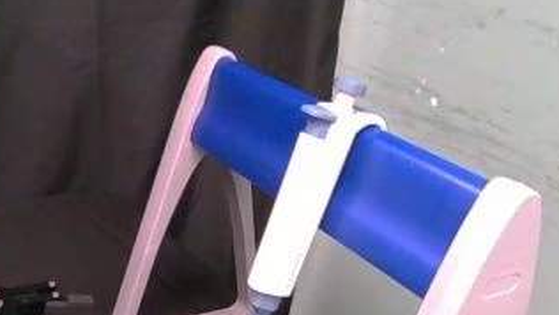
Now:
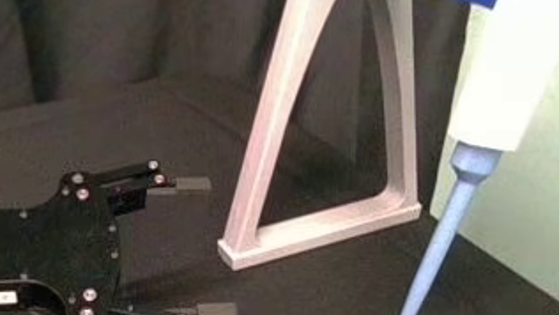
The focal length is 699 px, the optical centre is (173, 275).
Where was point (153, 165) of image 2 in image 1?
[51, 284]
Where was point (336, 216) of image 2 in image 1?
out of view
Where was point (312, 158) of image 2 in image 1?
[183, 274]
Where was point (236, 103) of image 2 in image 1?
[129, 220]
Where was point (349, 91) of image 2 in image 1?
[225, 212]
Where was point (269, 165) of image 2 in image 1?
[142, 284]
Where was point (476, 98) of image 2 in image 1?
[261, 262]
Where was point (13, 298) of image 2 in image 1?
out of view
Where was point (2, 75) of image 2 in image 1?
out of view
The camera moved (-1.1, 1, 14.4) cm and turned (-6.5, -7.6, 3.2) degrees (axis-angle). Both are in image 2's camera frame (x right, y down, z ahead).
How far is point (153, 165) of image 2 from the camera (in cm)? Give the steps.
Same point in image 1: (51, 284)
Lens distortion: small
Without the rotation = (51, 284) rotated by (6.5, 7.6, -3.2) degrees = (143, 209)
Disparity in y = 209 - 165 = 44 px
Pixels from centre = 209 - 275 = -66 px
Depth = (focal length * move down - pixels from centre * move ahead) / disparity = (699 * 1 - (-66) * 14.4) / 44 = (699 - (-950.4)) / 44 = 1649.4 / 44 = 37.5 cm
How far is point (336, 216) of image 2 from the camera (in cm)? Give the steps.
Same point in image 1: out of view, so can't triangulate
Depth: about 53.0 cm
